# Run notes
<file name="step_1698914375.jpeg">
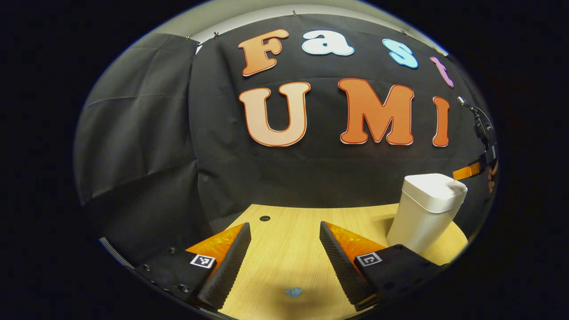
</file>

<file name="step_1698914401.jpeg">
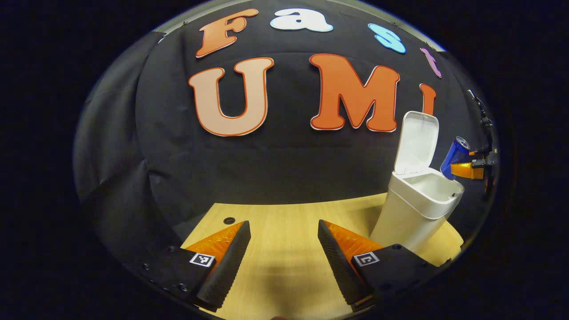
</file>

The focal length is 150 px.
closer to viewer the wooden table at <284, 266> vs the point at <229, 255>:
The point at <229, 255>
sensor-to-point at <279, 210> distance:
0.586 meters
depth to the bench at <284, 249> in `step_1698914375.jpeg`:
0.381 meters
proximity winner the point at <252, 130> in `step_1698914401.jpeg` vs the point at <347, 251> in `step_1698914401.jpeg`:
The point at <347, 251> in `step_1698914401.jpeg`
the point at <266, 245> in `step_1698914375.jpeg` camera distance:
0.404 meters
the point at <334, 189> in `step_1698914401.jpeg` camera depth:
0.569 meters
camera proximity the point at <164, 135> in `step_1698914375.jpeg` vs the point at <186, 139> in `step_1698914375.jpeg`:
The point at <164, 135> in `step_1698914375.jpeg`
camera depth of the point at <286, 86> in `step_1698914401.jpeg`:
0.397 meters
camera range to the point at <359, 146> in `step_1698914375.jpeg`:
0.514 meters
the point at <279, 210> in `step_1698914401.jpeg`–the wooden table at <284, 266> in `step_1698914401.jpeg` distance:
0.301 meters
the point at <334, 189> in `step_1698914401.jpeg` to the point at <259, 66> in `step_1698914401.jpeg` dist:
0.603 meters
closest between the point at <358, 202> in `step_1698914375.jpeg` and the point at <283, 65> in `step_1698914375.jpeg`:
The point at <283, 65> in `step_1698914375.jpeg`
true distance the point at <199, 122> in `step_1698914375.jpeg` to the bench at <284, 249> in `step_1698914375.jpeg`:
0.658 meters
